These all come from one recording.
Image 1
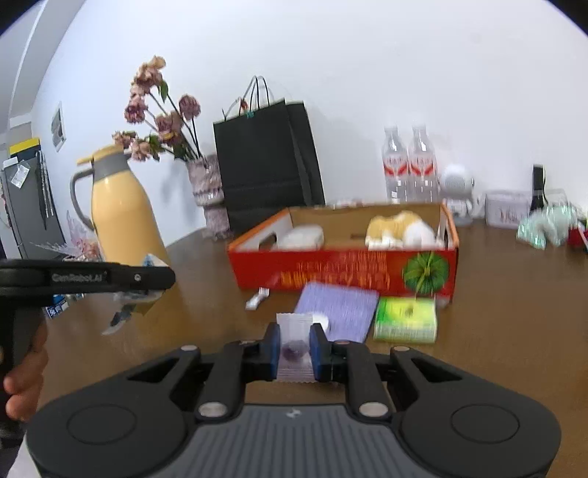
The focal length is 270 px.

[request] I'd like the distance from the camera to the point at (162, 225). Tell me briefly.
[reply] Roughly 110.1 cm from the viewpoint.
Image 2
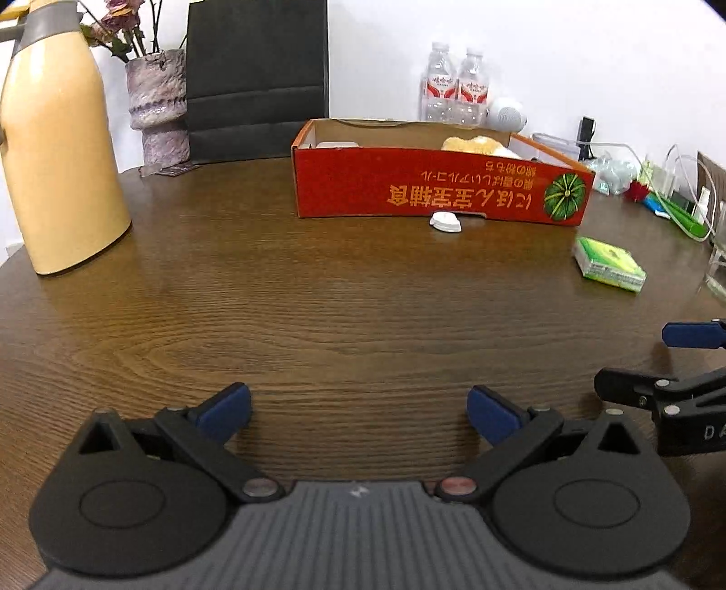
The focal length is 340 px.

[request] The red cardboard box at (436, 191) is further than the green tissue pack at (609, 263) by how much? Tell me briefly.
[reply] By about 7.1 cm.
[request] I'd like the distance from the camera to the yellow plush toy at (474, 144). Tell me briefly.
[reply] About 41.8 cm.
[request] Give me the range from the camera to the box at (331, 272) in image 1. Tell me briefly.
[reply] The box at (331, 272) in image 1 sits about 34.7 cm away.
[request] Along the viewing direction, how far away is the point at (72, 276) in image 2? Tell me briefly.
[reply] Looks like 24.1 cm.
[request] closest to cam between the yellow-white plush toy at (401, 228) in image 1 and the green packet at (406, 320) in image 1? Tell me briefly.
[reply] The green packet sits closer.
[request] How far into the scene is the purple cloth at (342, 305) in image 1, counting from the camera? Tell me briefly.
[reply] Somewhere near 31.4 cm.
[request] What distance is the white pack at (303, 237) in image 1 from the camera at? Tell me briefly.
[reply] 48.4 cm, roughly.
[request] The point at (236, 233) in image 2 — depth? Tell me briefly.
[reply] Roughly 29.2 cm.
